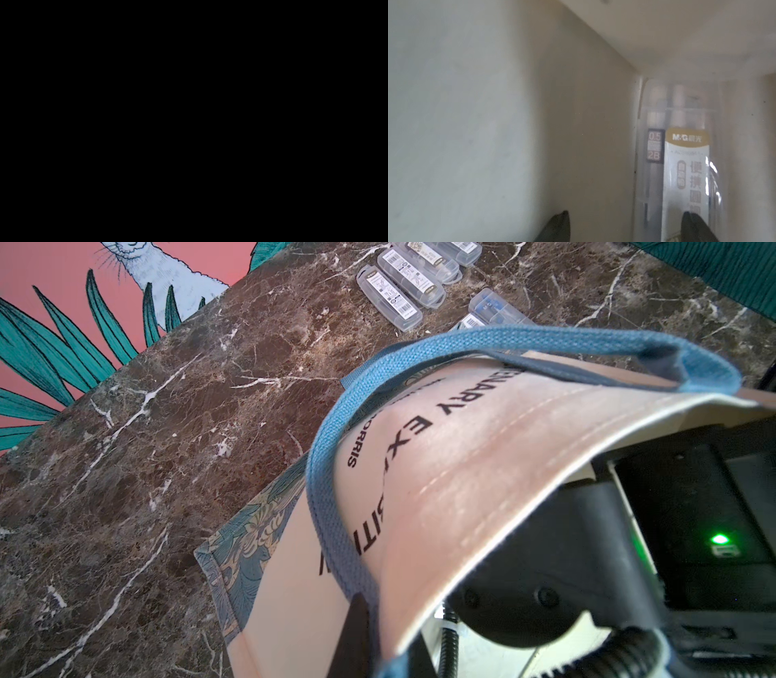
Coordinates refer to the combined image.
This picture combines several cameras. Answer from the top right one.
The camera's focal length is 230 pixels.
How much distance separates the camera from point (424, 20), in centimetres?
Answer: 6.3cm
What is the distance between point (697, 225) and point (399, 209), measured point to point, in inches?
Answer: 3.5in
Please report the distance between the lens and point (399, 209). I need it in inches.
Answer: 2.7in
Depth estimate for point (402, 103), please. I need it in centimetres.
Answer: 6.4cm
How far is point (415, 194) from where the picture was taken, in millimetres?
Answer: 70mm
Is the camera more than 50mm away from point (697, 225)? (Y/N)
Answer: Y
